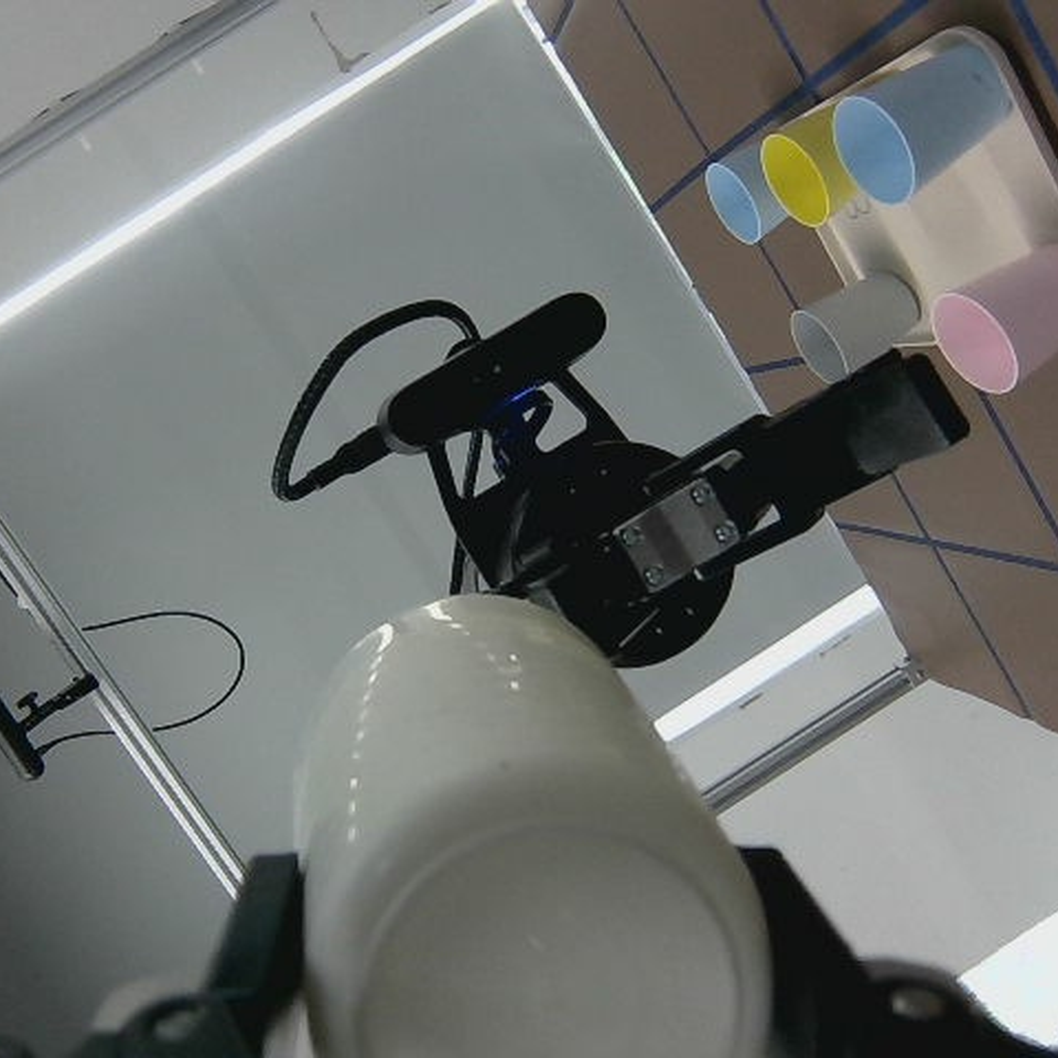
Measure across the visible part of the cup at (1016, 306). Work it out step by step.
True size ≈ 6.6 cm
Edges: (999, 269), (1042, 361)
Apparent size = √((1042 - 999)² + (361 - 269)²) = 102 px
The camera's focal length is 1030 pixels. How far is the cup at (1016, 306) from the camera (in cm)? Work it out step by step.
Depth = focal length × true size / apparent size = 1030 × 6.6 / 102 = 66.6 cm
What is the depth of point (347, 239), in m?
2.428
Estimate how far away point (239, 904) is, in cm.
13.6
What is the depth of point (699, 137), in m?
1.054
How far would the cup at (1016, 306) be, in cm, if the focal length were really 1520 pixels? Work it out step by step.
Depth = focal length × true size / apparent size = 1520 × 6.6 / 102 = 98.4 cm
